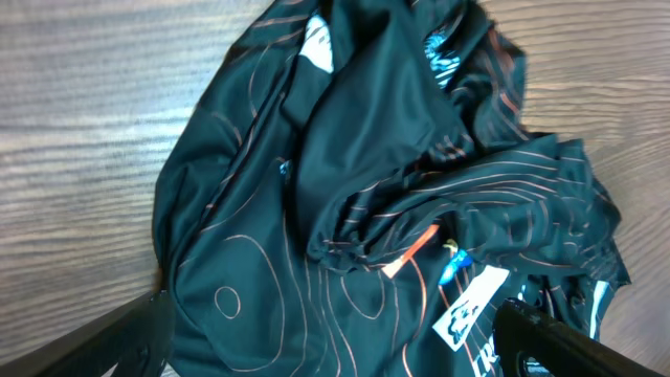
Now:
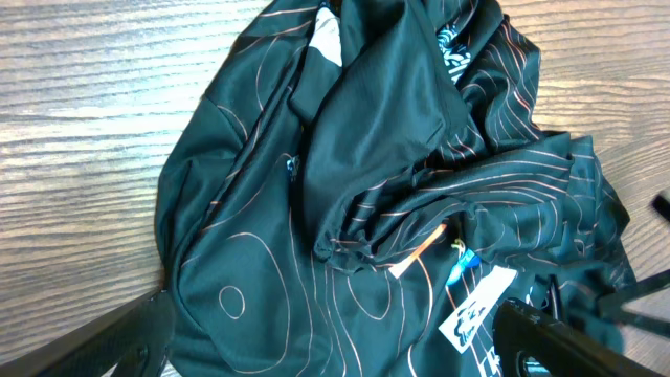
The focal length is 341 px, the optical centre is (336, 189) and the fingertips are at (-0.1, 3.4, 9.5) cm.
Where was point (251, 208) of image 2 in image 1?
[246, 211]
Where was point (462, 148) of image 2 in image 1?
[451, 150]
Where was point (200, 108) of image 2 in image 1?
[195, 115]
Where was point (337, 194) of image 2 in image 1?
[329, 196]
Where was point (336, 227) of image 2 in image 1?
[329, 229]
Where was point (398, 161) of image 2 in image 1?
[389, 163]
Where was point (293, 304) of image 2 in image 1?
[288, 304]
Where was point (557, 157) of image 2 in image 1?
[545, 158]
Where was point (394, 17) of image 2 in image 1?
[380, 25]
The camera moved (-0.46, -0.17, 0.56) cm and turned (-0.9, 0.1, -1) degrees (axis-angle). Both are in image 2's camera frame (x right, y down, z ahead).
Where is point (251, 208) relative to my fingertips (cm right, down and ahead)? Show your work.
In image 1: (246, 211)
Lens distortion: small
Without the rotation = (246, 211) rotated by (0.9, -0.1, 1) degrees = (245, 204)
Disparity in x = 245 - 251 = -6 px, too small to triangulate
Depth by eye ≈ 16.8 cm
Right of the camera = (x - centre x) · depth / focal length = (251 - 336) · 16.8 / 341 = -4.2 cm
Down from the camera = (y - centre y) · depth / focal length = (208 - 189) · 16.8 / 341 = 0.9 cm
From the fingertips = (right, down, depth) - fingertips = (-4.2, 0.9, 16.8) - (-0.1, 3.4, 9.5) = (-4.1, -2.5, 7.3) cm
If I closed now, would that point be between the fingertips? no
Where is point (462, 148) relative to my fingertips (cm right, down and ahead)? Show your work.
In image 1: (451, 150)
Lens distortion: small, but the parallax is too slight for a reliable depth
Depth by eye ≈ 22.5 cm
Right of the camera = (x - centre x) · depth / focal length = (462 - 336) · 22.5 / 341 = 8.3 cm
Down from the camera = (y - centre y) · depth / focal length = (148 - 189) · 22.5 / 341 = -2.7 cm
From the fingertips = (right, down, depth) - fingertips = (8.3, -2.7, 22.5) - (-0.1, 3.4, 9.5) = (8.4, -6.1, 13.0) cm
If I closed now, would that point be between the fingertips? no
